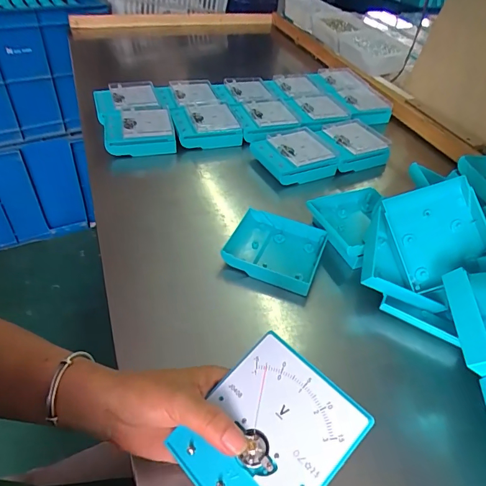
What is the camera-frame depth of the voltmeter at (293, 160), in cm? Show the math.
Edges: (262, 165), (332, 148)
True span parallel to the image plane ~ 12.4 cm
Span in pixels = sqrt((332 - 262)**2 + (165 - 148)**2) = 72 px
Focal length ~ 380 px
Depth = focal length * true span / span in pixels = 380 * 12.4 / 72 = 65.4 cm
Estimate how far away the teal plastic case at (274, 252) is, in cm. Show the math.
Edges: (232, 234), (318, 265)
True span parallel to the image plane ~ 12.0 cm
Span in pixels = sqrt((318 - 232)**2 + (265 - 234)**2) = 91 px
Depth = focal length * true span / span in pixels = 380 * 12.0 / 91 = 50.1 cm
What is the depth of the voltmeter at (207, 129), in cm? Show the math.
Edges: (175, 130), (239, 124)
True span parallel to the image plane ~ 12.0 cm
Span in pixels = sqrt((239 - 175)**2 + (130 - 124)**2) = 64 px
Depth = focal length * true span / span in pixels = 380 * 12.0 / 64 = 71.2 cm
